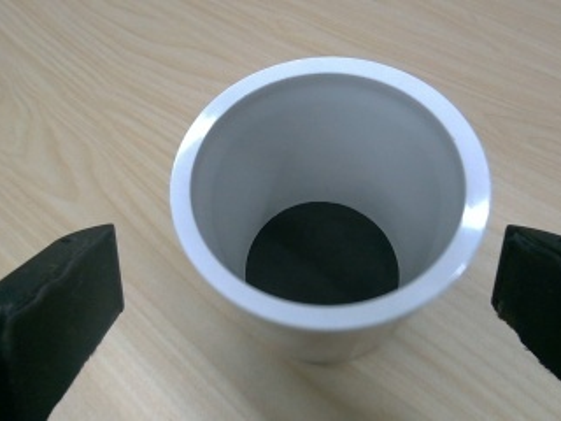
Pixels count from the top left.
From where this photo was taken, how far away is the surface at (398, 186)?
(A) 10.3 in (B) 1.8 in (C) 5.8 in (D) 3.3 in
C
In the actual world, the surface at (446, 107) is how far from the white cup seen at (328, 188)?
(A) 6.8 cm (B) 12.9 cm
A
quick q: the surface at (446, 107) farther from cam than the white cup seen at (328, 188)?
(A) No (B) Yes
A
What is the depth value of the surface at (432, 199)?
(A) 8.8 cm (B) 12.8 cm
B
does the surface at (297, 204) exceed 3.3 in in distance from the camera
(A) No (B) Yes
B
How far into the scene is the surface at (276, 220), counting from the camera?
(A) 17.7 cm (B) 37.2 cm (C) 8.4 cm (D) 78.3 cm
A
